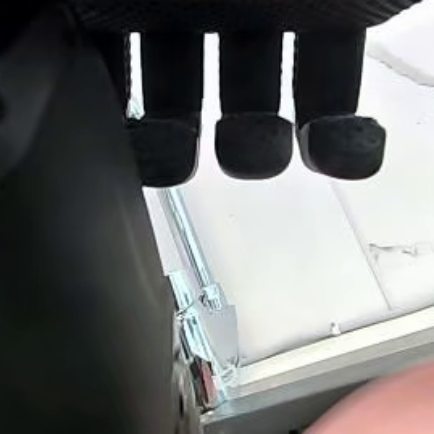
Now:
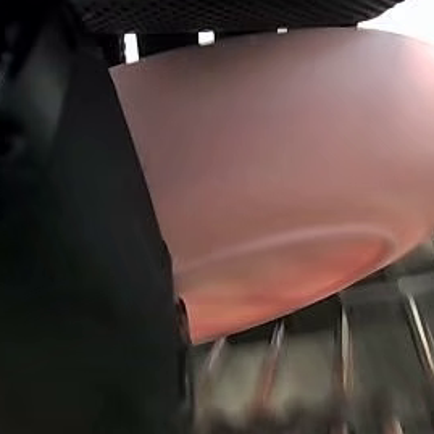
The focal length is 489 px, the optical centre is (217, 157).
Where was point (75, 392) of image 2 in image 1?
on the gripper
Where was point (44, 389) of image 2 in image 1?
on the gripper
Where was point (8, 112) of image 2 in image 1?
on the gripper
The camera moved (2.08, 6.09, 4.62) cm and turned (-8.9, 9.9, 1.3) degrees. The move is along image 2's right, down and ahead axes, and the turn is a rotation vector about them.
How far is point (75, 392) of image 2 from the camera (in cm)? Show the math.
In image 1: it moves with the camera, so can't triangulate
Depth by eye ≈ 6.4 cm
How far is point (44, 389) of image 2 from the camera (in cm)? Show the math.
In image 1: it moves with the camera, so can't triangulate
Depth by eye ≈ 6.2 cm
